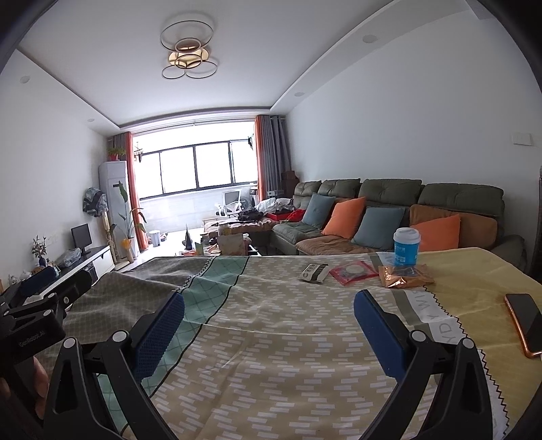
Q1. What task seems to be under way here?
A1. A gripper is held open over a table, perhaps about to pick up one of the items on it.

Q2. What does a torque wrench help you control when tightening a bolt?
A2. How much turning force is applied

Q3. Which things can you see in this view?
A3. There is a covered table, a blue and white cup, some small flat packets, a phone-like dark object, a sofa with cushions, curtains, a window, a plant and a ceiling light.

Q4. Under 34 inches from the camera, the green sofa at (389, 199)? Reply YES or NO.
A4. NO

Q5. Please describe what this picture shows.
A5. A black gripper reaches over a cloth-covered table with a few small items on it, in a bright living room with a long sofa and a wide window.

